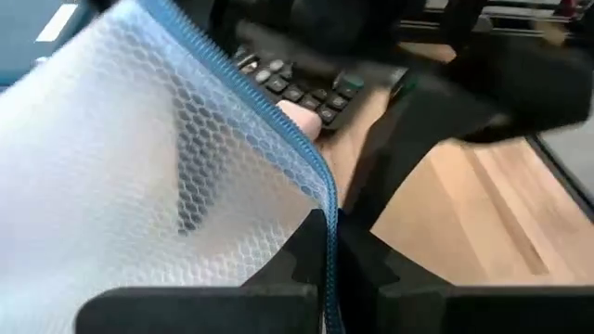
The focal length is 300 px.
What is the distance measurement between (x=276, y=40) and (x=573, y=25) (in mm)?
523

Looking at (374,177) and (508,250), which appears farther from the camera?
(508,250)

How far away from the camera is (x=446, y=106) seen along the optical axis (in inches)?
3.85

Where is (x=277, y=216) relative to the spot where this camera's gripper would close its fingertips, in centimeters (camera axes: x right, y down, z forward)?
(-1.8, -0.2, 0.3)

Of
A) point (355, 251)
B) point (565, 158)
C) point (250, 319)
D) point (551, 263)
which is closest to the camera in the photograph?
point (250, 319)

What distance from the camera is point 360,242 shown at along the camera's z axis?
7.8cm

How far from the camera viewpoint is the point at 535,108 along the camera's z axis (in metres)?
0.099

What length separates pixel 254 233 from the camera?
0.114 m

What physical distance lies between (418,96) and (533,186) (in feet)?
0.726

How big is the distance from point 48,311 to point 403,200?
0.214 meters

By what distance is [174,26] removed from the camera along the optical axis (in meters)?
0.093

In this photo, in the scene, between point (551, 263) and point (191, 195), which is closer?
point (191, 195)

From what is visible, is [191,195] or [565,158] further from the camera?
[565,158]

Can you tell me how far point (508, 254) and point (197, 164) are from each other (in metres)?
0.213

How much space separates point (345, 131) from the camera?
0.270 m

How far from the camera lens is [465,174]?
0.250 metres

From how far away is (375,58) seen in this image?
0.116m

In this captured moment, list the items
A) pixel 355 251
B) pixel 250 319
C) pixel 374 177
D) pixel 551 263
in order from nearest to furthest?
pixel 250 319 → pixel 355 251 → pixel 374 177 → pixel 551 263

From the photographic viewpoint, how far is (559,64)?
0.091 meters

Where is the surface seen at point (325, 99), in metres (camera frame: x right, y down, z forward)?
(0.024, -0.064, 0.275)

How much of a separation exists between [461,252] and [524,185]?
0.333ft

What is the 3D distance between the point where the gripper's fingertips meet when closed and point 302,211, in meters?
0.010

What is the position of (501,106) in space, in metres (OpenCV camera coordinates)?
(0.067, -0.021, 0.098)

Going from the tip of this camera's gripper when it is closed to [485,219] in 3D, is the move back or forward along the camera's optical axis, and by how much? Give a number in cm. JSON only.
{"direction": "forward", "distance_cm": 11.2}

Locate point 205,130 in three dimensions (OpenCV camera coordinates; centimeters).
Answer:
(-3.3, -1.4, 10.4)

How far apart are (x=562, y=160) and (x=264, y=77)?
11.34 inches

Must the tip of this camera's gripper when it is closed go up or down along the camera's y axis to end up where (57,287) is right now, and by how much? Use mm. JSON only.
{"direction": "down", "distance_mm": 32}
